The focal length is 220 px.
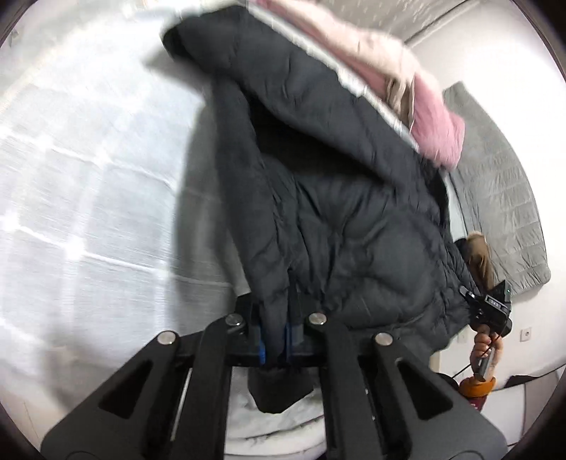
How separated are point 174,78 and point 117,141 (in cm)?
11.3

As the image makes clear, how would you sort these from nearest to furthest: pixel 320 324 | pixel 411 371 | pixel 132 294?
pixel 411 371 → pixel 320 324 → pixel 132 294

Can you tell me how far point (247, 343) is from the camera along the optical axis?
6.8 cm

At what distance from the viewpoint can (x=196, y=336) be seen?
6.8cm

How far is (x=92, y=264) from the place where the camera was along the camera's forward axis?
0.346 ft

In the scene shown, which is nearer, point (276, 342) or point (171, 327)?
point (276, 342)

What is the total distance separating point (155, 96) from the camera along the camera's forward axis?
17.1 cm

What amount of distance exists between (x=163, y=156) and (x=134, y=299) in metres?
0.117

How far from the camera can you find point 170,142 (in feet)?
0.554

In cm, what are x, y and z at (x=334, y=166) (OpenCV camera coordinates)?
(6.3, -6.4, 22.3)

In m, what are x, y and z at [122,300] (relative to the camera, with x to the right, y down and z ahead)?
(-0.101, 0.049, 0.111)

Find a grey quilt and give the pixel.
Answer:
(495, 197)

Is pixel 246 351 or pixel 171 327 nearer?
pixel 246 351

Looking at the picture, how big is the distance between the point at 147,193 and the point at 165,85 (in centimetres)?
13.7

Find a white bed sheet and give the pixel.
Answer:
(88, 176)

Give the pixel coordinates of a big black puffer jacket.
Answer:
(336, 212)

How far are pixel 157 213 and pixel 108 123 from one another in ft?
0.341

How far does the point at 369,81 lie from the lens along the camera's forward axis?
687mm

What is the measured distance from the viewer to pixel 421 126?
2.283 feet

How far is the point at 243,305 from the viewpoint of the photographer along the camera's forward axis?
8.9 centimetres
